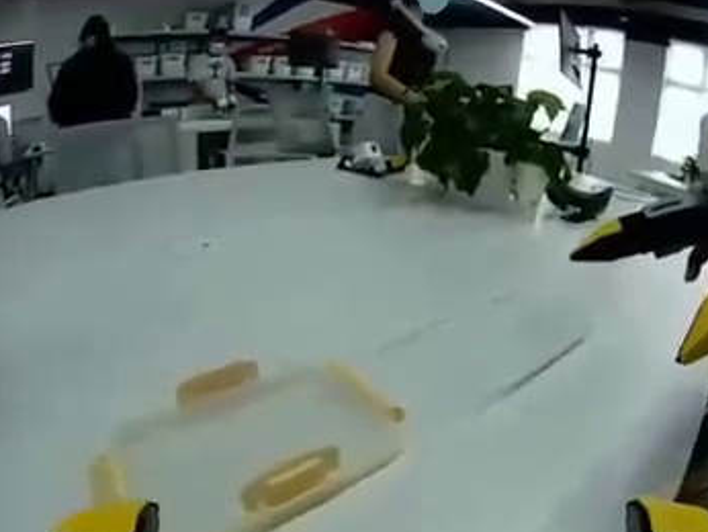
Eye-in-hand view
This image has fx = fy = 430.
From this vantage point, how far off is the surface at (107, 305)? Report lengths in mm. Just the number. 412
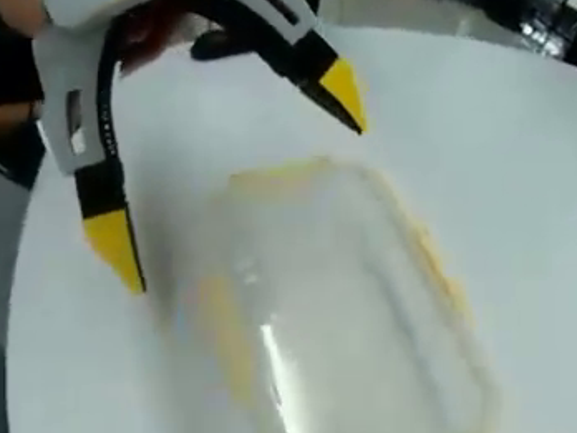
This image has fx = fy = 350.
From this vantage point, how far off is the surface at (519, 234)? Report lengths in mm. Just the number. 271
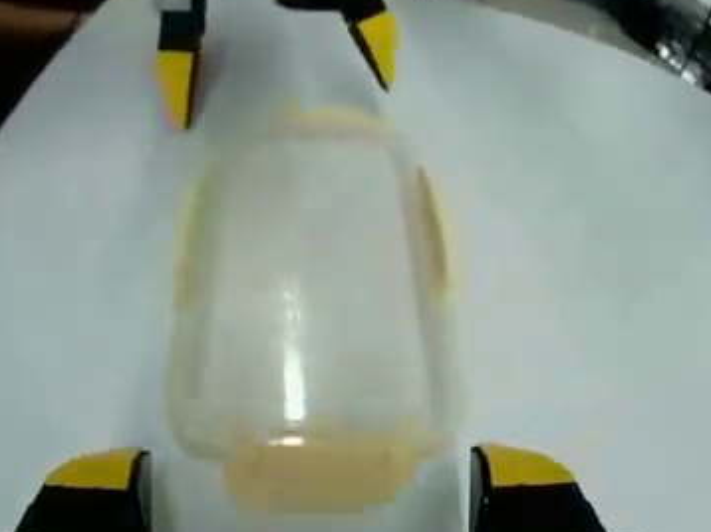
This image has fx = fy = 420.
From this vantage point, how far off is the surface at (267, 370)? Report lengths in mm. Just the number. 153
